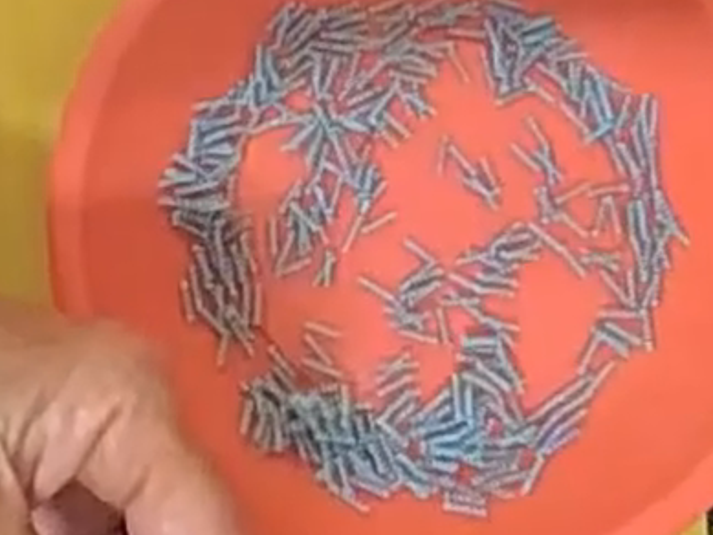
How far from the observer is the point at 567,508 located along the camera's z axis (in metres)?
0.324

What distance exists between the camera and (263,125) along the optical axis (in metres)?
0.350

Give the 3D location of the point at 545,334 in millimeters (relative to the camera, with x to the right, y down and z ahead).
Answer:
(51, 18, 344)

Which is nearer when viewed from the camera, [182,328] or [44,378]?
[44,378]

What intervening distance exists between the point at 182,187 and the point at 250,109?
0.030 metres

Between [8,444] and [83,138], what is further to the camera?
[83,138]

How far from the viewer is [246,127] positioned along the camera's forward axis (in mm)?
350

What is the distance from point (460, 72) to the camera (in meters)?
0.356

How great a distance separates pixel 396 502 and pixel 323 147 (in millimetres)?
98

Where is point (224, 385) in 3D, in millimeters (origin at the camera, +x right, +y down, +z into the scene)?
(-35, 31, 337)

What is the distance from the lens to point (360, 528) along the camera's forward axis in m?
0.321

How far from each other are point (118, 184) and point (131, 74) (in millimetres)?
30

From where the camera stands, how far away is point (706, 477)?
0.317m

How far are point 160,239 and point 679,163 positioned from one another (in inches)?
5.67

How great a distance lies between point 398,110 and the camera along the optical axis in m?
0.353

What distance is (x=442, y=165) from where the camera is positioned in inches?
13.81

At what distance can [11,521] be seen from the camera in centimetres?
25.1

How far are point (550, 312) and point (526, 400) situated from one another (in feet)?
0.081

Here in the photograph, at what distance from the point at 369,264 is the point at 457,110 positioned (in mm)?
51

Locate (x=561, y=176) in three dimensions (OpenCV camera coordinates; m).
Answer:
(0.057, -0.026, 0.352)

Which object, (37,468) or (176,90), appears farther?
(176,90)
